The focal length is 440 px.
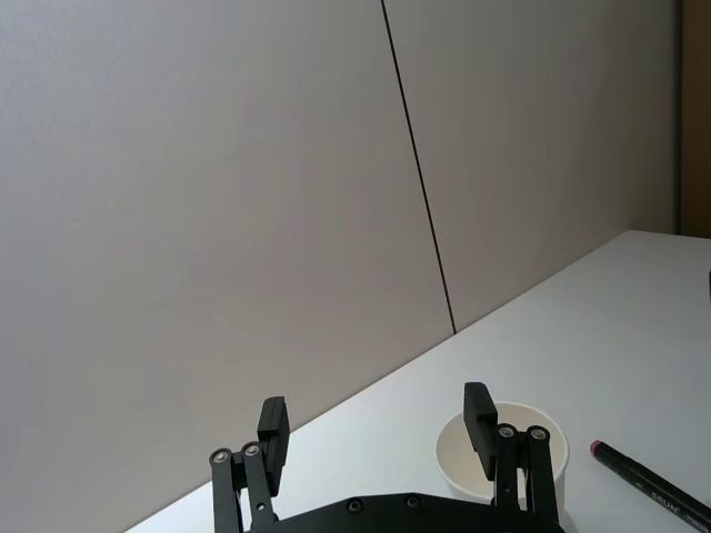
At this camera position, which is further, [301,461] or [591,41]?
[591,41]

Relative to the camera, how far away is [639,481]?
1.132 feet

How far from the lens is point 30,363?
390 millimetres

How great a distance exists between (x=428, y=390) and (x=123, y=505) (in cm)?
35.3

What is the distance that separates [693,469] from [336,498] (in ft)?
1.021

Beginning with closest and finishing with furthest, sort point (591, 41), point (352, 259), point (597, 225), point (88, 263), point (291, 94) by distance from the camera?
point (88, 263) → point (291, 94) → point (352, 259) → point (591, 41) → point (597, 225)

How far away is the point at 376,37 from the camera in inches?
19.54

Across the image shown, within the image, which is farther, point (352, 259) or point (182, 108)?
point (352, 259)

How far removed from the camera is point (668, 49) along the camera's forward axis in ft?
2.415

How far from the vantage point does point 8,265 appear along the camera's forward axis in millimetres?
370

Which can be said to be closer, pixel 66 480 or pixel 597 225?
pixel 66 480

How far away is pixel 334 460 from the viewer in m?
0.466

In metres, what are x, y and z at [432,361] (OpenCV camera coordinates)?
(0.101, 0.136, 0.585)

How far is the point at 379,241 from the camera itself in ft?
1.793

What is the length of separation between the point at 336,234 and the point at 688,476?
1.297ft

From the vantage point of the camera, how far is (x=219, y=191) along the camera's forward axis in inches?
17.48

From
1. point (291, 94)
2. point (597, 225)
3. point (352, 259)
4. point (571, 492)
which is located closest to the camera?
point (571, 492)

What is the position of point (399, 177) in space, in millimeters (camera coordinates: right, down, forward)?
(52, -102, 543)

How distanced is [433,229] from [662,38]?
544 mm

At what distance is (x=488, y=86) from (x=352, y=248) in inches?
11.29

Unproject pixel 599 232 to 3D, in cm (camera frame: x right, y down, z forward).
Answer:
(41.8, -4.7, 75.1)

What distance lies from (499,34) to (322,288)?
40.4 centimetres

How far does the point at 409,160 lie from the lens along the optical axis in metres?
0.546
